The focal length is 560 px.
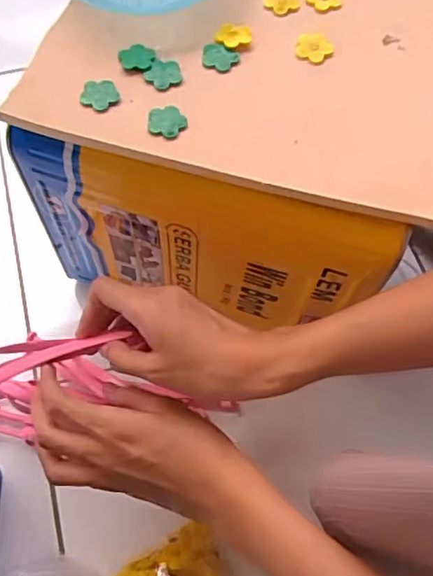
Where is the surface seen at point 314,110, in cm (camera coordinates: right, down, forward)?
(5.9, -10.9, 34.7)

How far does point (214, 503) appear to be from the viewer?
31.5 cm

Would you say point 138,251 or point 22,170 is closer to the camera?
point 22,170

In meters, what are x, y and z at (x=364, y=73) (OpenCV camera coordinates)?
(0.093, -0.137, 0.359)

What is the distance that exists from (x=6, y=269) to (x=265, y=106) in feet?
1.884

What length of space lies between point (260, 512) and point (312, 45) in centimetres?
28.5

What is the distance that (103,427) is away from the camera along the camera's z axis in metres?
0.333

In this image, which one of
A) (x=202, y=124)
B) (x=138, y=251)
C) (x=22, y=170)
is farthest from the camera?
(x=138, y=251)

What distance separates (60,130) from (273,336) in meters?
0.175

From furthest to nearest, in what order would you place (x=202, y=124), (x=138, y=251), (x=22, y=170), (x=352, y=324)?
(x=138, y=251), (x=22, y=170), (x=202, y=124), (x=352, y=324)

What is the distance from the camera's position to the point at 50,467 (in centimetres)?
35.2

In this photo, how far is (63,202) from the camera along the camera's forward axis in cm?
40.2

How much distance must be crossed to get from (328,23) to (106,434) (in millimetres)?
300

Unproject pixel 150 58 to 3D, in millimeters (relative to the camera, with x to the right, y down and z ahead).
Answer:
(-42, -145, 352)

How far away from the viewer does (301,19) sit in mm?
376

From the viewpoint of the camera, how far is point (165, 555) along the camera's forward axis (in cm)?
41.2

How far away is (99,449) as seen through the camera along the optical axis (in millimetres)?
335

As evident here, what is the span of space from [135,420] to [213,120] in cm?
18.8

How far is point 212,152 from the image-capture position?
32.8cm

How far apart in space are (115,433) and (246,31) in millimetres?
268

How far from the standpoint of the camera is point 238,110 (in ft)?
1.132

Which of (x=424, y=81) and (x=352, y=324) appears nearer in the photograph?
(x=352, y=324)

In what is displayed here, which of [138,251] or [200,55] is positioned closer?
[200,55]
